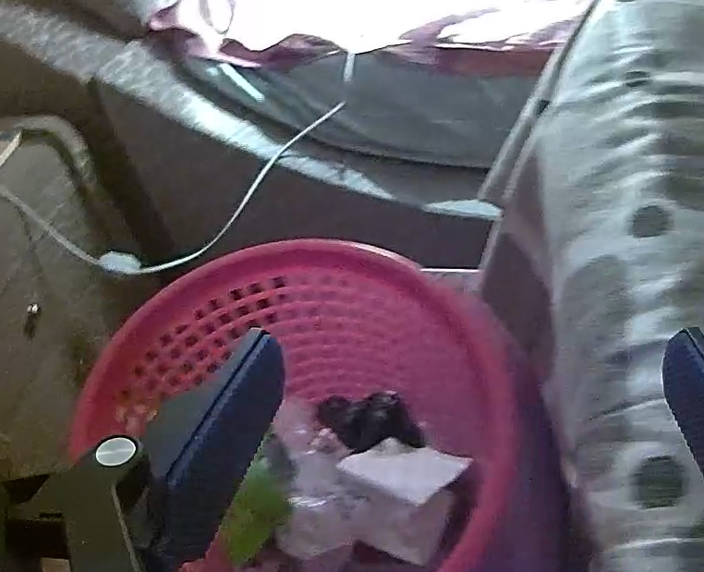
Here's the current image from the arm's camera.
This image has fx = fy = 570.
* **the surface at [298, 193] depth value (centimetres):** 74
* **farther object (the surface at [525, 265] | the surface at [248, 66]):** surface at [248, 66]
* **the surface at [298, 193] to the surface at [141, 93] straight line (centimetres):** 26
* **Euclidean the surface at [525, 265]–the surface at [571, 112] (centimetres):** 11
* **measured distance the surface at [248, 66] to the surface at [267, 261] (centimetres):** 49
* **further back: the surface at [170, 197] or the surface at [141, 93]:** surface at [170, 197]
